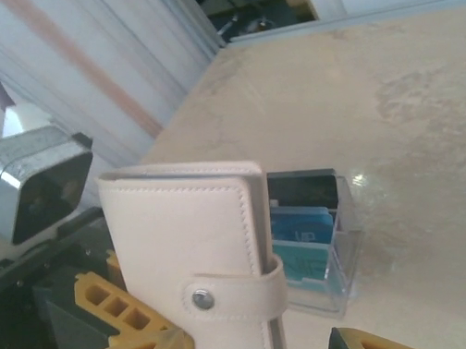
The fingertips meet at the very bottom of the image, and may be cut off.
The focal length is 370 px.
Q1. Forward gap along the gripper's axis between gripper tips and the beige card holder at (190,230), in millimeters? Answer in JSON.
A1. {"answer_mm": 62}

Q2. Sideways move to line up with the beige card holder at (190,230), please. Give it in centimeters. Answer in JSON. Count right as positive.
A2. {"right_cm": -2.9}

